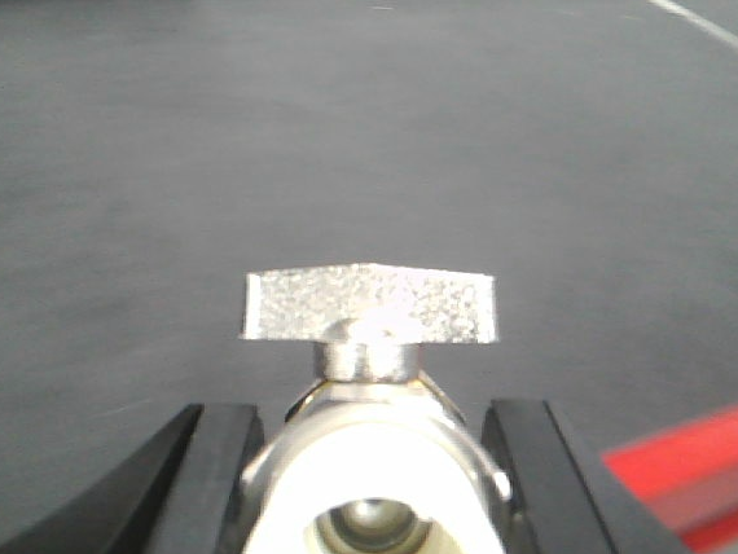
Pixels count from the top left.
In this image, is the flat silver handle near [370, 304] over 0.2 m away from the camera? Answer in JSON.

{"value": false}

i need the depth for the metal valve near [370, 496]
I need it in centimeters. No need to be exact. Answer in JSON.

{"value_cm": 10}

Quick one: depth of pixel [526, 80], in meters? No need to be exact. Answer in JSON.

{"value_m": 0.91}

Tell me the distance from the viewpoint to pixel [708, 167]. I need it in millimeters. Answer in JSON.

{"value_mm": 780}

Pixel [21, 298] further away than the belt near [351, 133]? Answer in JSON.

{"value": false}

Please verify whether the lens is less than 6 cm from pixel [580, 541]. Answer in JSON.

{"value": false}

